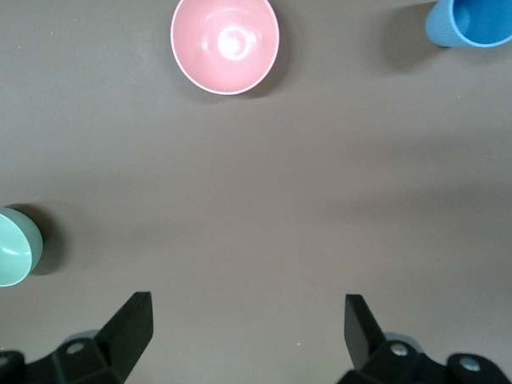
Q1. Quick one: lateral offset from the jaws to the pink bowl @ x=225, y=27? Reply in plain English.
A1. Looks like 5.1 centimeters left.

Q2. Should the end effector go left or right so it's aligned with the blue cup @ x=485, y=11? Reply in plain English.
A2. Right.

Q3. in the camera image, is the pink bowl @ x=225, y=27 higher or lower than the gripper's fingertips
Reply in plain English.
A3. In the camera image, the pink bowl @ x=225, y=27 appears higher than the gripper's fingertips.

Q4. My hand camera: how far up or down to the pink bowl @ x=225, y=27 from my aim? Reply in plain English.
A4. The pink bowl @ x=225, y=27 is 23.3 centimeters up.

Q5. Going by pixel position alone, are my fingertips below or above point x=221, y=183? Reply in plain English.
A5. In the photo, the fingertips are below point x=221, y=183.

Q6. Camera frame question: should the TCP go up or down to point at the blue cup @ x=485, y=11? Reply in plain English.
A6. Up from the camera's view.

